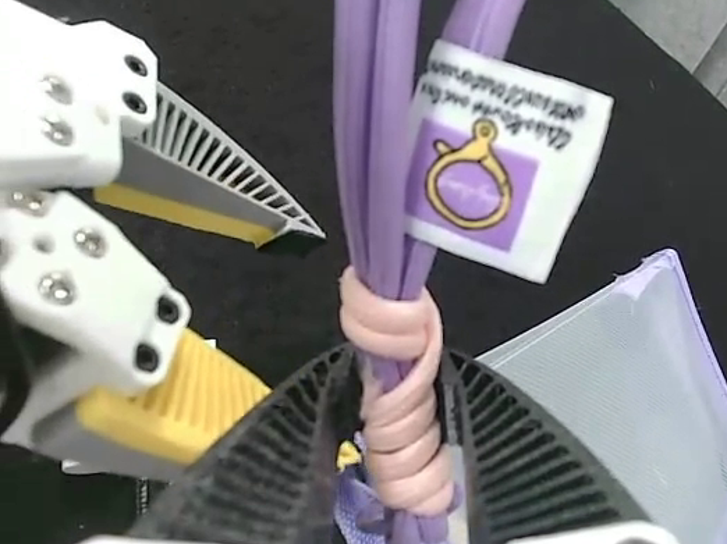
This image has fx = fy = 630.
Prompt: Not the length, the width: how wide is the white tag (m)? Use a full sentence.
Response: The width across the white tag works out to 0.028 m.

Prompt: Checking: how far is the white tag @ x=500, y=150 from the pink coil @ x=404, y=448 (m)? Use a full sentence.
Response: The white tag and the pink coil sit about 0.060 m from each other.

